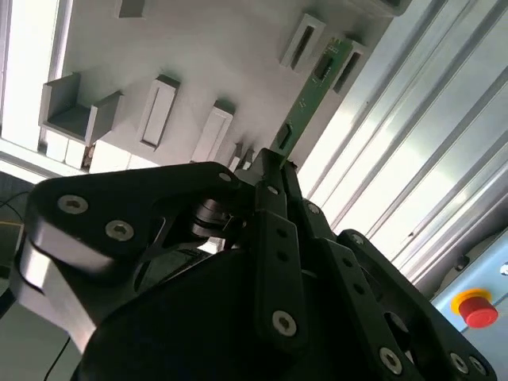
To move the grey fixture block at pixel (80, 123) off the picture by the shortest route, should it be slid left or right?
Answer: Left.
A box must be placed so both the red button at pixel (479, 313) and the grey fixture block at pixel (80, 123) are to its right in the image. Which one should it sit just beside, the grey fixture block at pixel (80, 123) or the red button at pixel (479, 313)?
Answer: The grey fixture block.
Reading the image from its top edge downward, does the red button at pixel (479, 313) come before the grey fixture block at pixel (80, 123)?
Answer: No.
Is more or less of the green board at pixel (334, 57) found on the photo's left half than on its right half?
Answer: Less.
